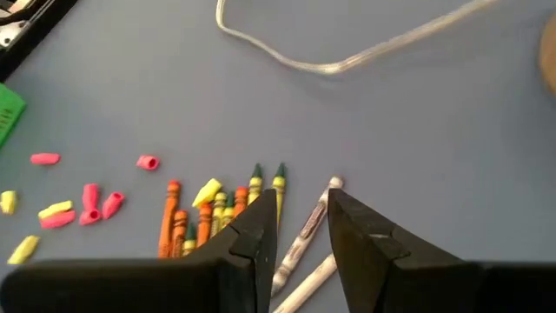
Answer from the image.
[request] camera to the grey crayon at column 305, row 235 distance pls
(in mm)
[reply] 184
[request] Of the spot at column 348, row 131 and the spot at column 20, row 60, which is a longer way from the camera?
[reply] spot at column 20, row 60
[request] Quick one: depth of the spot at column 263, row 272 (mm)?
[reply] 68
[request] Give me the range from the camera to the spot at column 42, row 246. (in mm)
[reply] 260
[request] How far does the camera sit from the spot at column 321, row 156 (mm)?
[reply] 209
